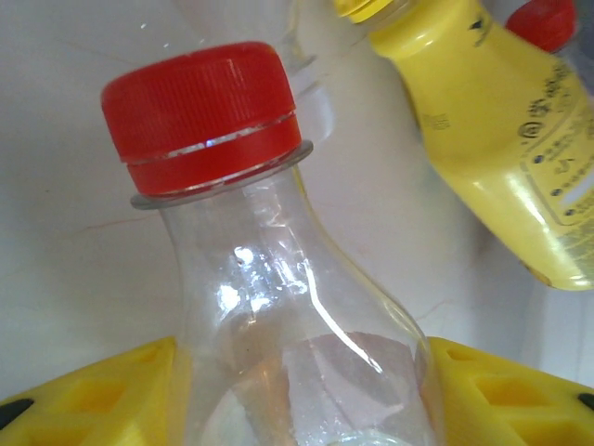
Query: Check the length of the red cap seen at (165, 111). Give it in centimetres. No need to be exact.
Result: 4
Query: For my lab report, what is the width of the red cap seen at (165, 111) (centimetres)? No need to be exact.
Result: 2
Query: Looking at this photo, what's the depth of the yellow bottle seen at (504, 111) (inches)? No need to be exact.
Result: 5
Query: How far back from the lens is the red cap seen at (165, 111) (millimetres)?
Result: 64
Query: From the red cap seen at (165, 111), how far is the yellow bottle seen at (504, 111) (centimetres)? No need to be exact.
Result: 13
